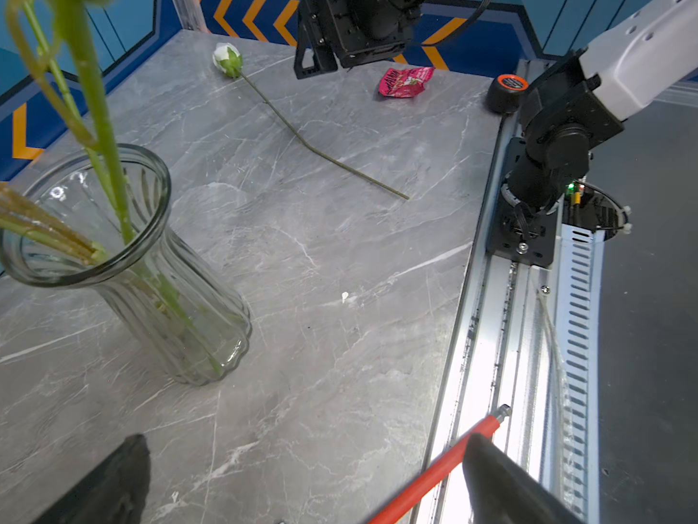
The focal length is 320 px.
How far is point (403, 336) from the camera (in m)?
0.353
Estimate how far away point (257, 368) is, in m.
0.351
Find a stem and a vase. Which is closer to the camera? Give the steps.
Stem: pixel (287, 124), depth ≈ 54.7 cm
Vase: pixel (172, 300), depth ≈ 23.6 cm
Comparison: 23.6 < 54.7
Answer: vase
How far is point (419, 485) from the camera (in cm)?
27.7
